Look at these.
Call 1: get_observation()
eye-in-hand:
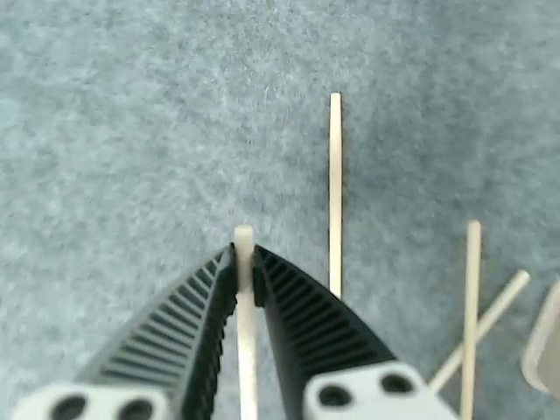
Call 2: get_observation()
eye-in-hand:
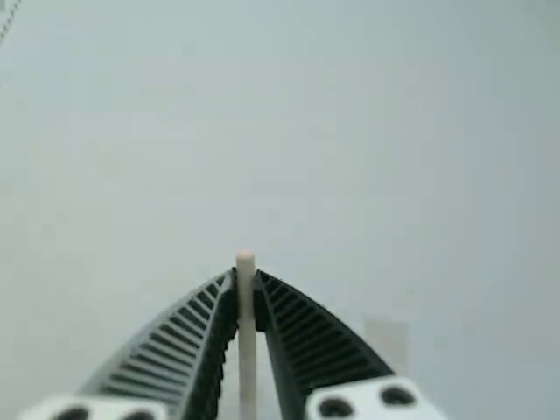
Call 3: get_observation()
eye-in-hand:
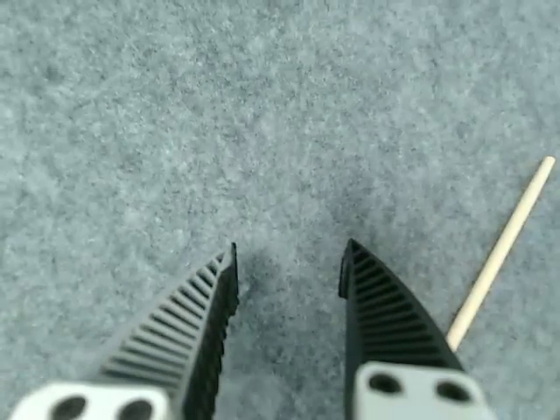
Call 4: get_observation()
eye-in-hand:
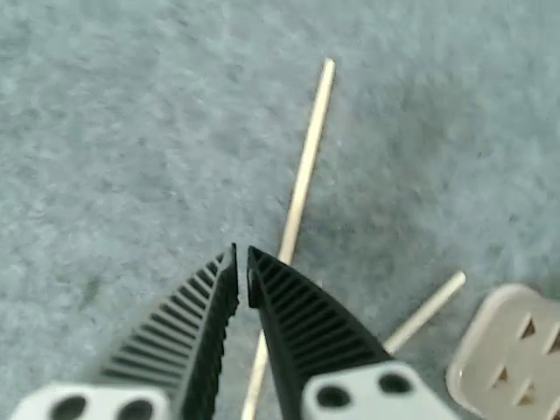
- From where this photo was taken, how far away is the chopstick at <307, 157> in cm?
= 19.3
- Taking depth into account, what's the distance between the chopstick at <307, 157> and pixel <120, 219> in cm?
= 9.2
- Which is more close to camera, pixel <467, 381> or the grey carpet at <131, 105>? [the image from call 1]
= grey carpet at <131, 105>
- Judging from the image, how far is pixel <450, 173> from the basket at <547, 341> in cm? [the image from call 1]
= 10.1
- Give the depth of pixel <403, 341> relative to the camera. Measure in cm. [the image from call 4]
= 20.6
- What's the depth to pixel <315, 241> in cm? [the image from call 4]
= 19.7
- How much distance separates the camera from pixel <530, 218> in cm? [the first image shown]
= 20.0
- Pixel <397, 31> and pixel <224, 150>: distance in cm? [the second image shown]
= 31.9
